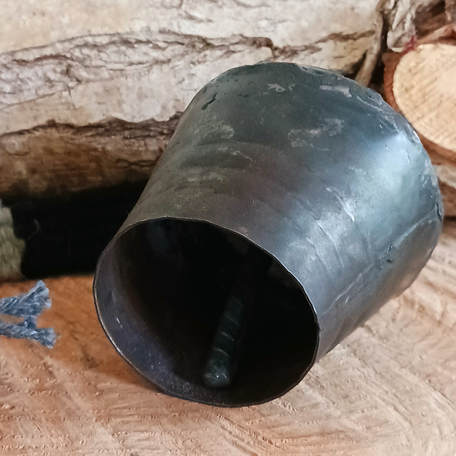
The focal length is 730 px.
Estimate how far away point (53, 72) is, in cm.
25.5
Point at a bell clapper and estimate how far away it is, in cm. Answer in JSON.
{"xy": [236, 319], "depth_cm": 22.4}
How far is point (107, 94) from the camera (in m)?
0.265
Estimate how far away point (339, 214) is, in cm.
18.4
